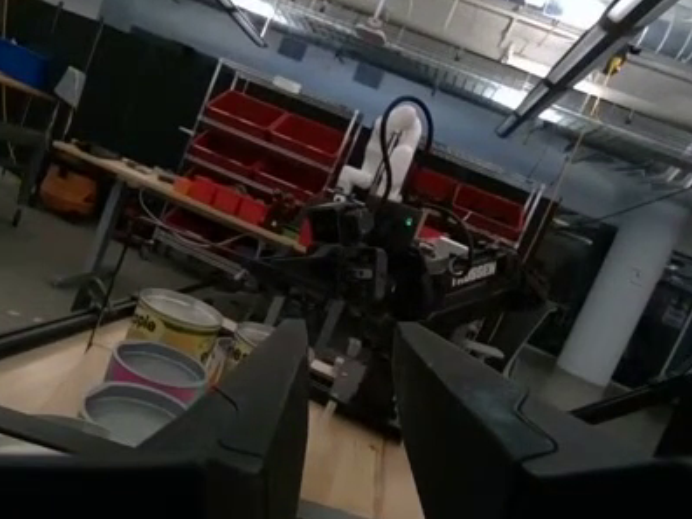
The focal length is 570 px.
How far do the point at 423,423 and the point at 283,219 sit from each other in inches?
124.89

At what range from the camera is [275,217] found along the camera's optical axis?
3.216m

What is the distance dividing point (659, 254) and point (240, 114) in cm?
337.0

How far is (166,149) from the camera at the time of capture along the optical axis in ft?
13.035

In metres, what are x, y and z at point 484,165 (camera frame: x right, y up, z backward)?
(1.123, 0.771, -4.689)

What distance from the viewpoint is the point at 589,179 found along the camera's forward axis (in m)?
4.625

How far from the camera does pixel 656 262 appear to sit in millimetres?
4529

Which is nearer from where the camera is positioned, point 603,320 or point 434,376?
point 434,376

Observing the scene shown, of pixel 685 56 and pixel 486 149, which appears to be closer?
pixel 685 56

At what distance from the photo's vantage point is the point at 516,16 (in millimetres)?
3943

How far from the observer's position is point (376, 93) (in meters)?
4.819

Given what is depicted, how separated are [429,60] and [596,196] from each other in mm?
1723

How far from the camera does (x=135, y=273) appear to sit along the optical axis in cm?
371.0

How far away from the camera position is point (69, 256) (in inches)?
147.01

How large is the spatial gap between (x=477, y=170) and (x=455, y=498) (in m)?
4.708

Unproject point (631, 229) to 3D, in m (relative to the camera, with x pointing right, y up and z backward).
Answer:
(2.239, 0.235, -4.583)

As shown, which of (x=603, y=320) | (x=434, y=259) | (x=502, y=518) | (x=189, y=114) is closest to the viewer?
(x=502, y=518)

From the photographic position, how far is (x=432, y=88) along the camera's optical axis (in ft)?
15.614

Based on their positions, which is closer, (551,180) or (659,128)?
(659,128)

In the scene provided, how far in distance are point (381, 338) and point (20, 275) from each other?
116.97 inches

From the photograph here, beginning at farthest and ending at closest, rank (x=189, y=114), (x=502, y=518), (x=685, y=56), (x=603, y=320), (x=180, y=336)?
1. (x=603, y=320)
2. (x=189, y=114)
3. (x=685, y=56)
4. (x=180, y=336)
5. (x=502, y=518)

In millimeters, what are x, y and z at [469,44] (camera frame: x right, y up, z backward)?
(886, 1559, -4142)

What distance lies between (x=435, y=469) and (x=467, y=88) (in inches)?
193.76
